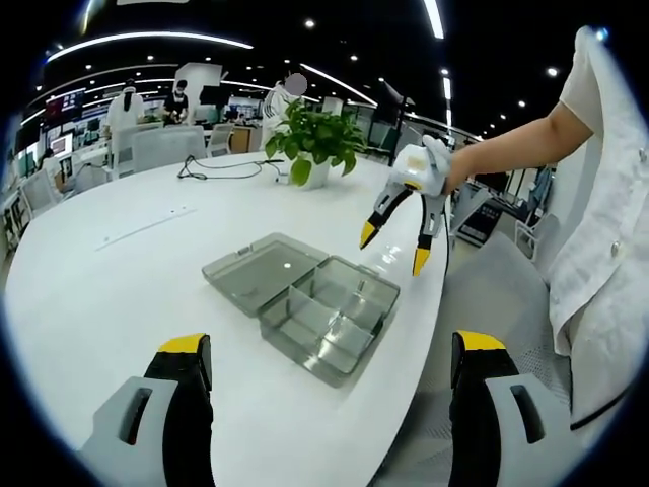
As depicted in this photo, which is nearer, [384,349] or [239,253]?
[384,349]

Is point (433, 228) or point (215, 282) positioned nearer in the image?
point (215, 282)

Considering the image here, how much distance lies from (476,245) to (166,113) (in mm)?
5158

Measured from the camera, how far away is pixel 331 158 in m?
0.72

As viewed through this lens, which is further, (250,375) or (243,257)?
(243,257)

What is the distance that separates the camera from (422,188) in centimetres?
24.9

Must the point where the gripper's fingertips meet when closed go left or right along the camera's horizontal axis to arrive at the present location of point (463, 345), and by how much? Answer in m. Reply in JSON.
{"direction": "right", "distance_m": 0.064}

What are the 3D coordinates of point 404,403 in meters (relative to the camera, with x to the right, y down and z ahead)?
(0.083, 0.178, 0.176)

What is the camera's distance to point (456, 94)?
312.8cm

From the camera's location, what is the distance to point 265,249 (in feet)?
1.12

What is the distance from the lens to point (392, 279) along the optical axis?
37.3 centimetres

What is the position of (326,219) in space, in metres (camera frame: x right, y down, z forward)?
(-0.008, -0.058, 0.538)

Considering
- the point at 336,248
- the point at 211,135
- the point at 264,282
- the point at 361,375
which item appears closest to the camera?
the point at 361,375

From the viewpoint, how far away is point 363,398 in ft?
0.59

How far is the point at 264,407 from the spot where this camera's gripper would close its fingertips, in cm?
12.5

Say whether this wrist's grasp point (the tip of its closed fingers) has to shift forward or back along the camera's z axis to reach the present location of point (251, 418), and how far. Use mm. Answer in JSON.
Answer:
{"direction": "forward", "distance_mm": 23}

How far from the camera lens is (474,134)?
162.66 inches

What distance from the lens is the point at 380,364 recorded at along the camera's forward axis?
0.724ft

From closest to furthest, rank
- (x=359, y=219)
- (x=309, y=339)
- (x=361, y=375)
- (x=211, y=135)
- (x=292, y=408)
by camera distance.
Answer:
(x=292, y=408)
(x=361, y=375)
(x=309, y=339)
(x=359, y=219)
(x=211, y=135)

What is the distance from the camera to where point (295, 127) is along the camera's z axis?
24.87 inches

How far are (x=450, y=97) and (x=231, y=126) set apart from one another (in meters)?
4.44

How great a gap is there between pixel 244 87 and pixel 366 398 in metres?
5.97

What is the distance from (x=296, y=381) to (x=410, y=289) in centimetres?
25.3

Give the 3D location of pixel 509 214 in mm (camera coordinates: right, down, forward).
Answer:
(2334, -360, 2013)

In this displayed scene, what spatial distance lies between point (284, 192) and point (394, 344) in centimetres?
55.6

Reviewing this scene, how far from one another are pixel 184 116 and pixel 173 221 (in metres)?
3.69

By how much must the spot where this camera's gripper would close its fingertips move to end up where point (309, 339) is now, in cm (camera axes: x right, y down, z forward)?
(-2.7, 5.8, 12.3)
